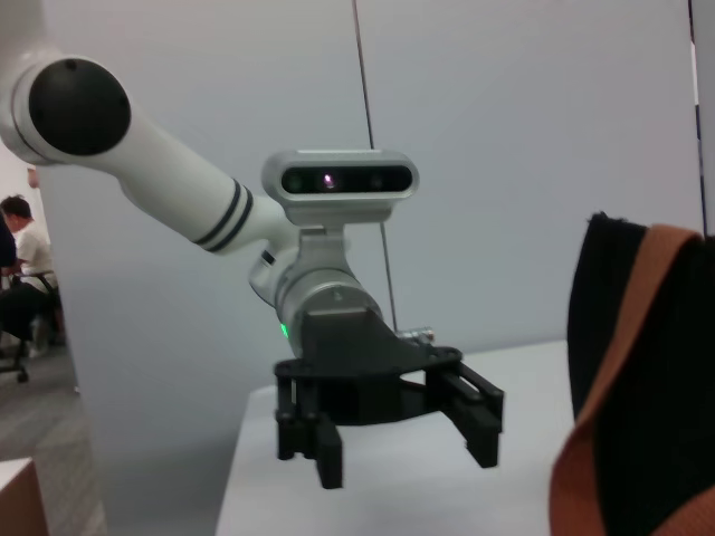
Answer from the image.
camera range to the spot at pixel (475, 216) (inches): 33.9
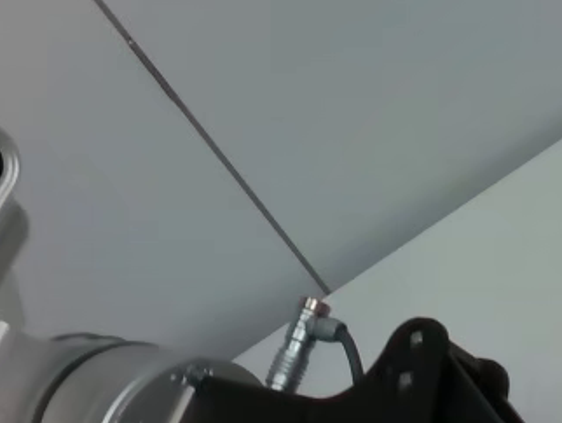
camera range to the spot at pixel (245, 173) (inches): 27.6
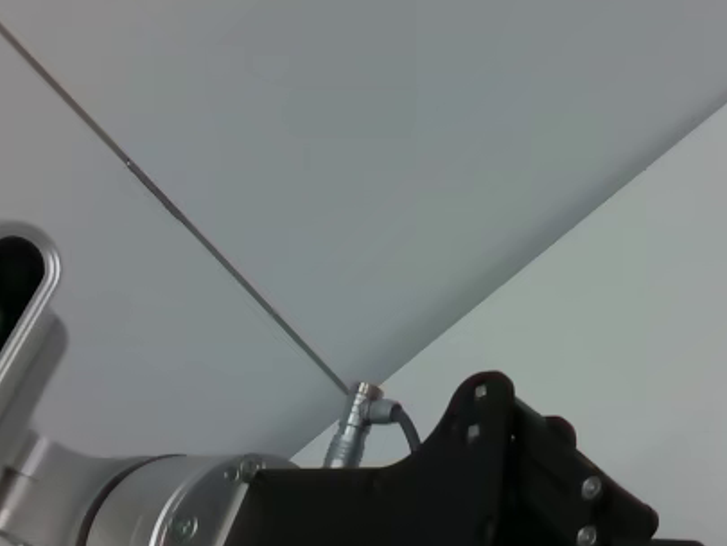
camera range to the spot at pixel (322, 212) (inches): 27.6
